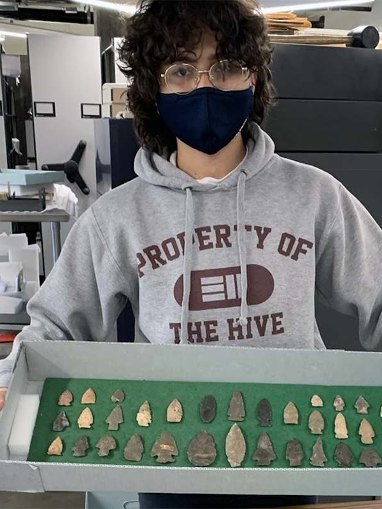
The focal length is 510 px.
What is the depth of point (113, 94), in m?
2.61
